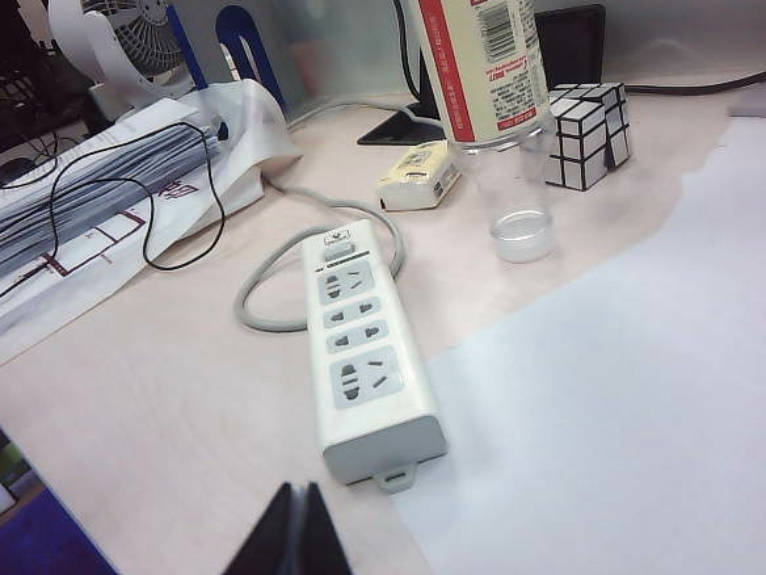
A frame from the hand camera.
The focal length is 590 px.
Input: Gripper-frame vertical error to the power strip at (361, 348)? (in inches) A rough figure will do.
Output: Move 5 inches down.
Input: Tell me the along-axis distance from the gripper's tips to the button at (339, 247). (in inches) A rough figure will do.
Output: Around 11 inches forward.
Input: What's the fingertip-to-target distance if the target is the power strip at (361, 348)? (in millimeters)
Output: approx 217 millimeters
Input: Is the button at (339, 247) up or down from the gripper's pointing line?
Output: Go down.
